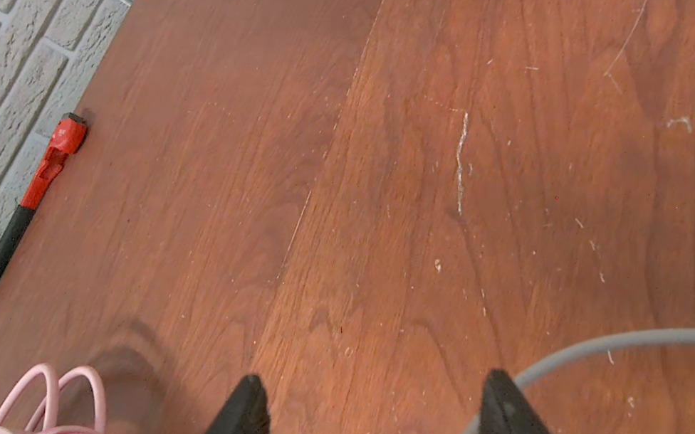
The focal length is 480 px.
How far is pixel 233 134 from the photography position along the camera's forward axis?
38.9cm

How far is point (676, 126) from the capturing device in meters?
0.18

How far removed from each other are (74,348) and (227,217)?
185mm

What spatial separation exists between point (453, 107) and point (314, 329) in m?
0.14

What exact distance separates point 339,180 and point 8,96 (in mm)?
623

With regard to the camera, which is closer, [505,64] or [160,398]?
[505,64]

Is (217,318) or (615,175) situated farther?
(217,318)

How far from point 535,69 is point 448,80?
2.00 inches

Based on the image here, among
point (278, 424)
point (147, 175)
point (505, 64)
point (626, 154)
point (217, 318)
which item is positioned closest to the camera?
point (626, 154)

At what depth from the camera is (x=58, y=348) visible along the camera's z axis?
45.0cm

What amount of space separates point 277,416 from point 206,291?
4.21 inches

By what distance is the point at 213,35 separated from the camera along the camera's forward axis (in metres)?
0.47

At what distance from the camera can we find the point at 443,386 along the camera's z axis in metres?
0.22

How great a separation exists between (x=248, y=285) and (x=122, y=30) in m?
0.52

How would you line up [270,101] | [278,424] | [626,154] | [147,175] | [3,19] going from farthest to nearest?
1. [3,19]
2. [147,175]
3. [270,101]
4. [278,424]
5. [626,154]

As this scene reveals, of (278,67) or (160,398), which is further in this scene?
(278,67)

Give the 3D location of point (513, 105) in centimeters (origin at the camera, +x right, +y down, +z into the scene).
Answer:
(8.4, -5.3, 23.3)

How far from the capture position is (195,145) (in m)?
0.42

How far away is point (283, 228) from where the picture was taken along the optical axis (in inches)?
12.36

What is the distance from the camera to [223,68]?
0.44 m

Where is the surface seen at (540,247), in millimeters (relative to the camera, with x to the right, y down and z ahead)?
(82, 11, 206)

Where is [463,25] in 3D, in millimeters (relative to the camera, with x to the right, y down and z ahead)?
(69, -107, 269)

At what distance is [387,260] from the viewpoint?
25.6 cm
